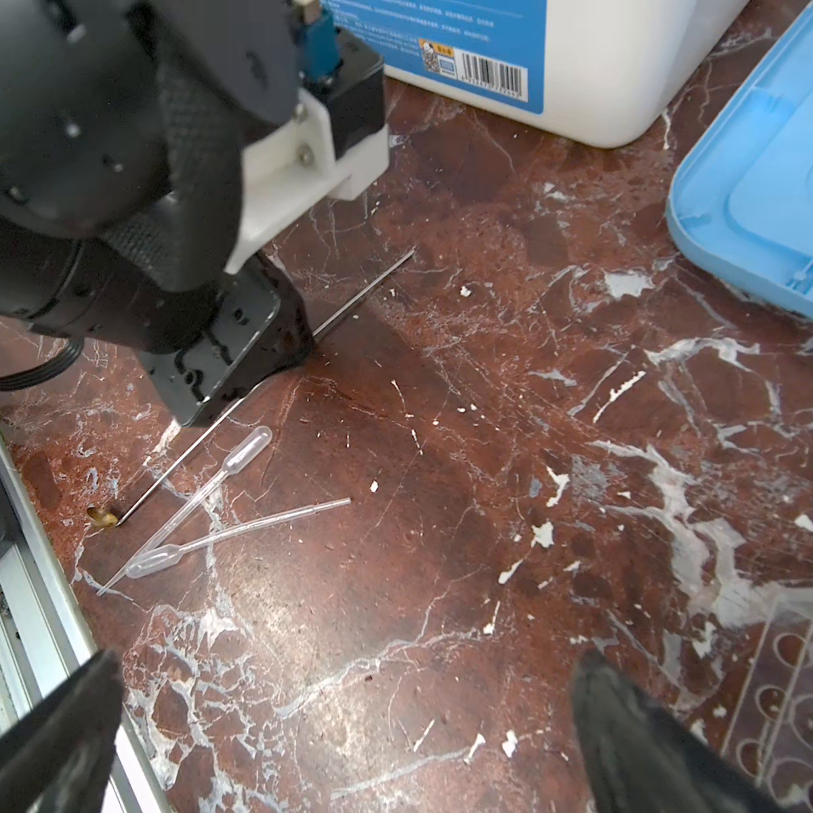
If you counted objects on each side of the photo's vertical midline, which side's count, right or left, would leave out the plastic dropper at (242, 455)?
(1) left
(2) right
(2) right
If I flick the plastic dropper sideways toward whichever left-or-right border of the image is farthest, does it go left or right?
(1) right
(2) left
(1) right
